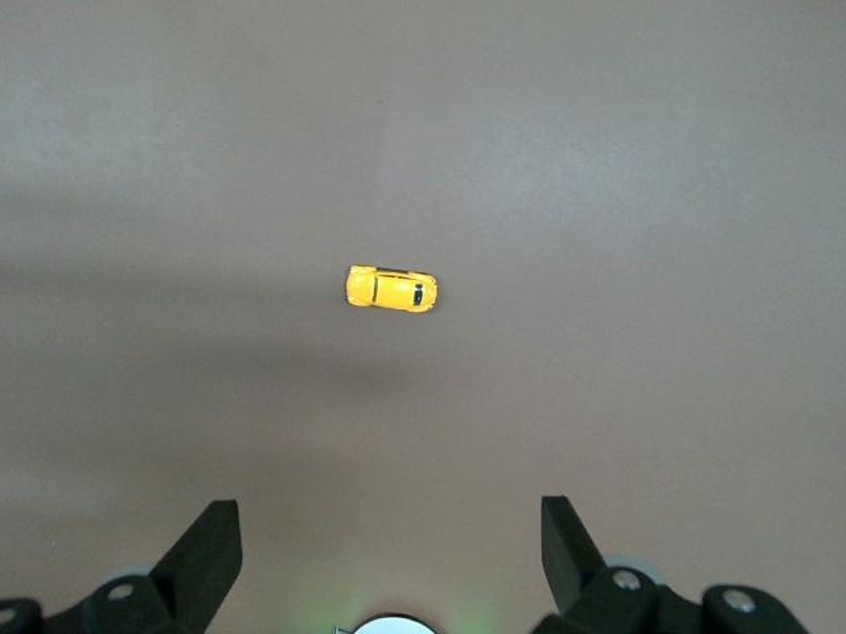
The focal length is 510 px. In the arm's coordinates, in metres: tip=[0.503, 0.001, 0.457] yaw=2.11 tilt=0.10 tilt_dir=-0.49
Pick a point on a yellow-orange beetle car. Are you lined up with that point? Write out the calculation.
Yellow-orange beetle car: at (410, 291)
Spot straight below the gripper: (447, 303)
Gap right in the image: about -0.041 m
Gap up in the image: about 0.020 m
Image right, in the arm's axes = (cos(yaw), sin(yaw)) = (cos(2.11), sin(2.11)) = (-0.513, 0.858)
Image up, in the arm's axes = (-sin(yaw), cos(yaw)) = (-0.858, -0.513)
Move = gap right * image right + gap up * image up = -0.041 * (-0.513, 0.858) + 0.020 * (-0.858, -0.513) = (0.004, -0.045) m
Goal = tip + move = (0.503, 0.001) + (0.004, -0.045) = (0.507, -0.044) m
Length of the move = sqrt(0.004^2 + (-0.045)^2) = 0.045 m
Lined up (within 0.02 m)? 0.045 >= 0.02, so no
